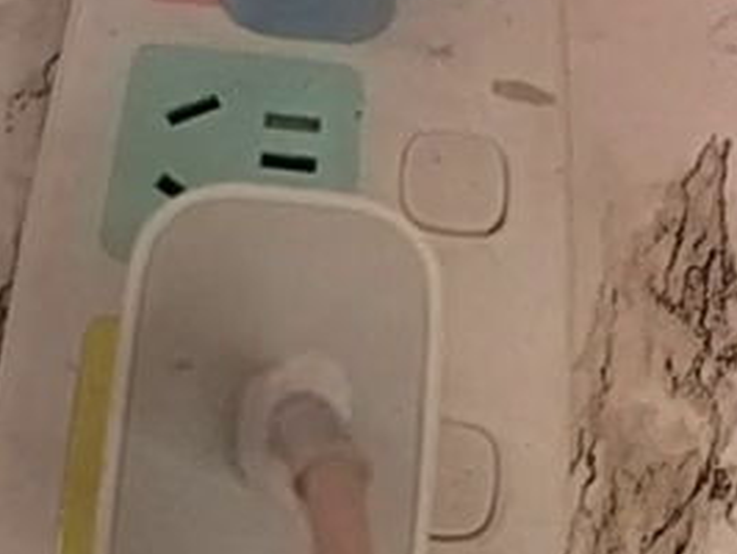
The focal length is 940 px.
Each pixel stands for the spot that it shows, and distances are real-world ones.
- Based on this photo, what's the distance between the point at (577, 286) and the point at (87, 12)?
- 9.4cm
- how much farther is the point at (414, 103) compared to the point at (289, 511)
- 6.1cm
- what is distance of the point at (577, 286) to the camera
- 16.3cm
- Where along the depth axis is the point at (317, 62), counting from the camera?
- 13.5cm
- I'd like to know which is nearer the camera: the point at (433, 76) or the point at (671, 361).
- the point at (433, 76)
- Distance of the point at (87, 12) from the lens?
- 13.3cm
